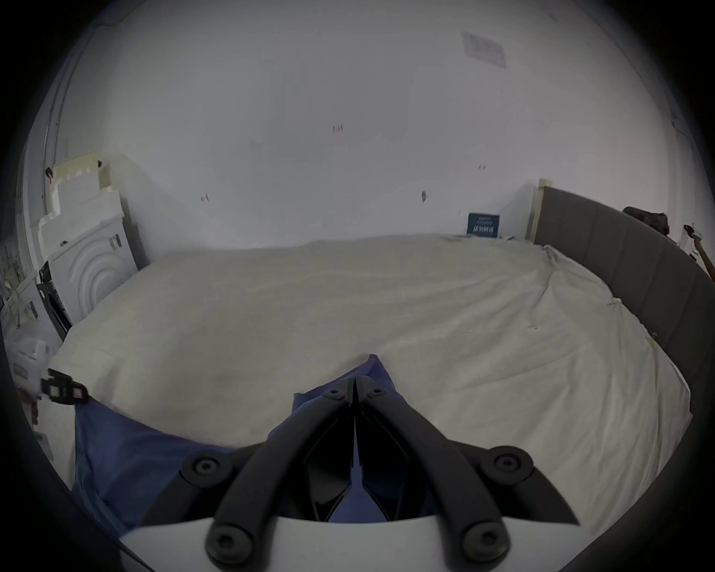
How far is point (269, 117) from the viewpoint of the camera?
61.8cm

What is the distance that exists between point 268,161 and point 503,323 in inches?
37.12

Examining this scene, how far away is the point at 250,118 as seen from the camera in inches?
23.98

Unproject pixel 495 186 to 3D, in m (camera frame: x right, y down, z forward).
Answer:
(0.624, -0.454, 0.764)

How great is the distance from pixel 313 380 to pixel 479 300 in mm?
385

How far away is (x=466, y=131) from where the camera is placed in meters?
0.650

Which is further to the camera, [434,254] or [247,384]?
[434,254]

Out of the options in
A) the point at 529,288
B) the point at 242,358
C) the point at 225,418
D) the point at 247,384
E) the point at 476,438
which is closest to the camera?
the point at 476,438

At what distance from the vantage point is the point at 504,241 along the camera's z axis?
760 millimetres

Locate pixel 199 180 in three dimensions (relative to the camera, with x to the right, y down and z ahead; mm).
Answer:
(-728, -488, 718)

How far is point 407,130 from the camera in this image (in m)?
0.666

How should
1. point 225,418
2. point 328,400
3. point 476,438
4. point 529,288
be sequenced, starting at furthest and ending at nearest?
point 529,288
point 225,418
point 476,438
point 328,400

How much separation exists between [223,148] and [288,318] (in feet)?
2.691

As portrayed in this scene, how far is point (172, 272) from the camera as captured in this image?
66.2cm

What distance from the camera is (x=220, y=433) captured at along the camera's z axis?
0.201 meters

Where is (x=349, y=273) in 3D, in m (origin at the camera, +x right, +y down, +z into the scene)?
(-0.021, -0.036, 0.569)

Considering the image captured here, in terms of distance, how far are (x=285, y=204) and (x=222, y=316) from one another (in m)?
0.565

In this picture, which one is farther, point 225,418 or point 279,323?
point 279,323

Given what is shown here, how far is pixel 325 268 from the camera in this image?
606mm

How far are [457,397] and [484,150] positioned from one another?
3.124 feet

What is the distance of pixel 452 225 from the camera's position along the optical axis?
0.865 meters

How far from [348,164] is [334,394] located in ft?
2.739
